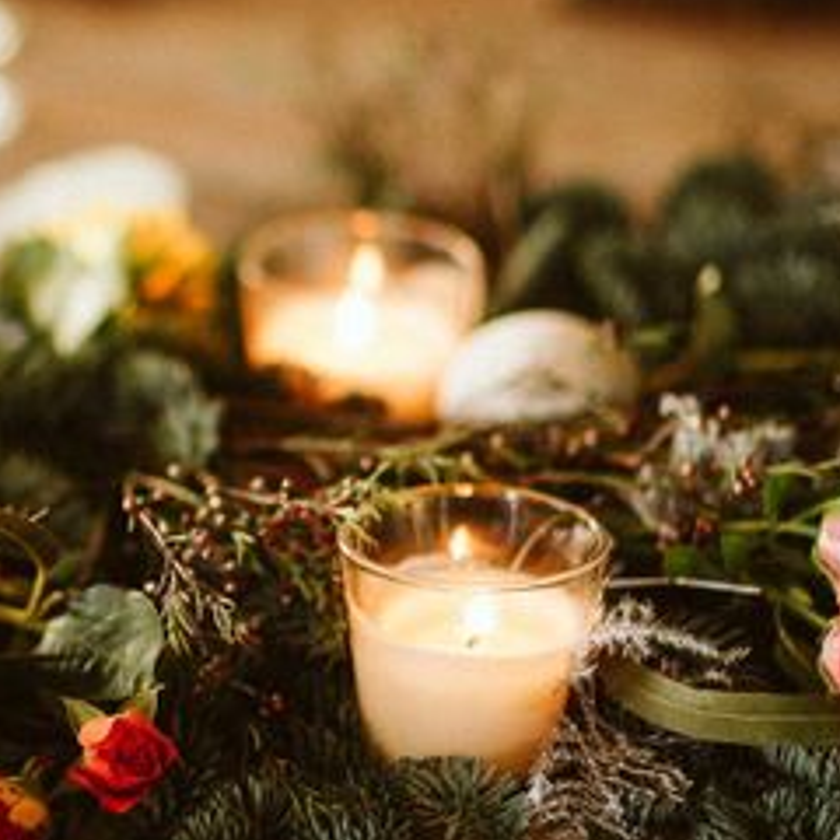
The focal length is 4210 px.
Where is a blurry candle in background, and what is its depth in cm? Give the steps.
Pixel: (358, 306)
Edges: (243, 292), (474, 323)
Apparent span = √((474 - 243)² + (323 - 292)²) = 233 px
True span ≈ 6.2 cm
Distance = focal length · true span / apparent span = 4210 · 6.2 / 233 = 112.0 cm
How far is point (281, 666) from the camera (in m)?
0.986
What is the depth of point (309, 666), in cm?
98.5
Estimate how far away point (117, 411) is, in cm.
106.4
